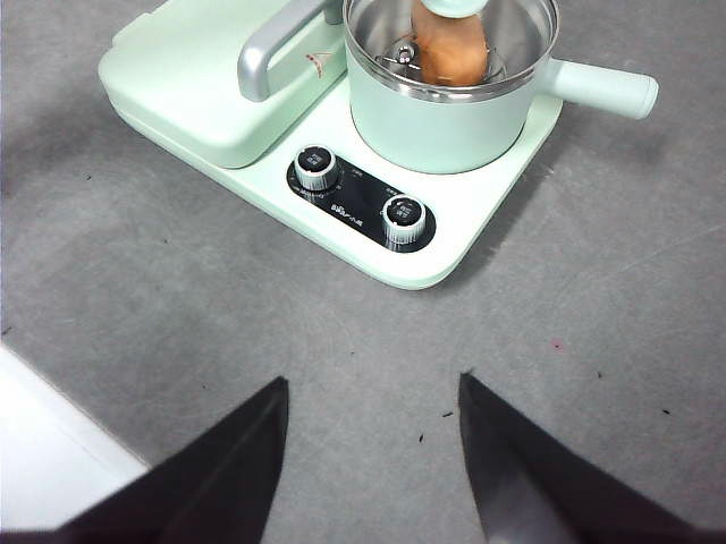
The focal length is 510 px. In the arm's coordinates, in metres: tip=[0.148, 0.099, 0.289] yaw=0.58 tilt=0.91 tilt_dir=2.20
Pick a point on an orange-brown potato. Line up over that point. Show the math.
Orange-brown potato: pixel (454, 51)
Where the gripper would land: (393, 511)
Offset right in the image: about 0.049 m
Offset up in the image: about 0.291 m
Image right, in the arm's axes = (cos(yaw), sin(yaw)) = (cos(0.58), sin(0.58)) = (0.836, 0.548)
Image up, in the arm's axes = (-sin(yaw), cos(yaw)) = (-0.548, 0.836)
Move = offset right * image right + offset up * image up = 0.049 * (0.836, 0.548) + 0.291 * (-0.548, 0.836) = (-0.119, 0.270) m
New position = tip + move = (0.148, 0.099) + (-0.119, 0.270) = (0.029, 0.369) m
Length of the move = sqrt((-0.119)^2 + 0.270^2) = 0.295 m
Lined up before the move (within 0.02 m)? 0.295 >= 0.02, so no
